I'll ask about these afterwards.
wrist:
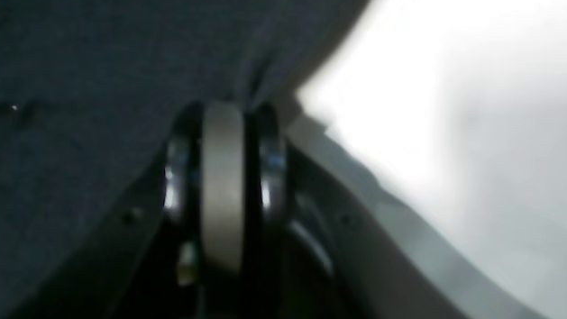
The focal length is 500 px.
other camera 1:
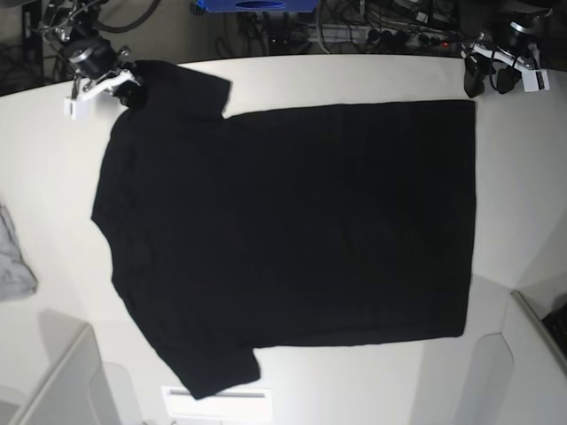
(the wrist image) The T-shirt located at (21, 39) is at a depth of 15.8 centimeters.
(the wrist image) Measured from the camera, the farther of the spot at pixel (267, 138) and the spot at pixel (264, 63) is the spot at pixel (264, 63).
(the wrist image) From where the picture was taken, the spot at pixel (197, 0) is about 13.0 centimeters away.
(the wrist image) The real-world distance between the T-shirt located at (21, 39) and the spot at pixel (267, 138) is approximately 10.9 centimeters.
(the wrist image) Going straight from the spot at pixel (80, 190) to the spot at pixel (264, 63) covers 7.6 centimeters.
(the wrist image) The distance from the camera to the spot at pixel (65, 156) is 15.4 centimeters.
